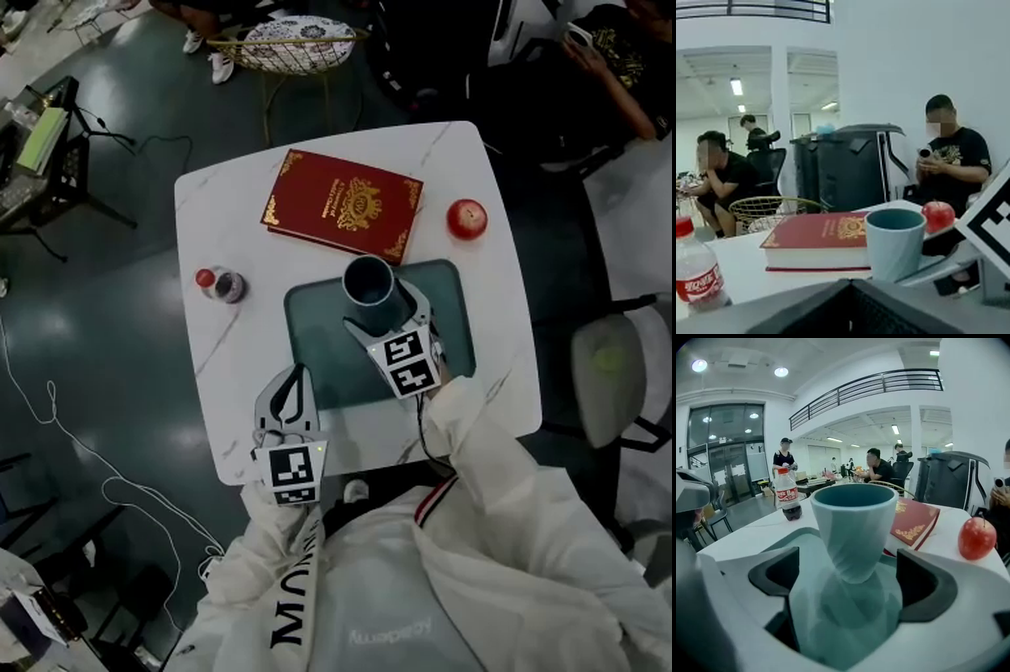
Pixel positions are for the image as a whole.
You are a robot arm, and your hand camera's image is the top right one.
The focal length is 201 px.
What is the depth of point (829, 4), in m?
2.73
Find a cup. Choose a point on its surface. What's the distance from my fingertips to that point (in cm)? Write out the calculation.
Where the fingertips would meet: pixel (860, 272), depth ~ 11.0 cm
Cup: pixel (895, 242), depth ~ 22.4 cm
Forward = object depth - fingertip depth = 22.4 - 11.0 = 11.4 cm
Right of the fingertips ~ 4.9 cm
Down from the fingertips ~ 2.0 cm
Distance = sqrt(forward**2 + right**2 + down**2) = sqrt(11.4**2 + 4.9**2 + 2.0**2) = 12.6 cm
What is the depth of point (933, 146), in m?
1.31
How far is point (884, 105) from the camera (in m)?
1.99
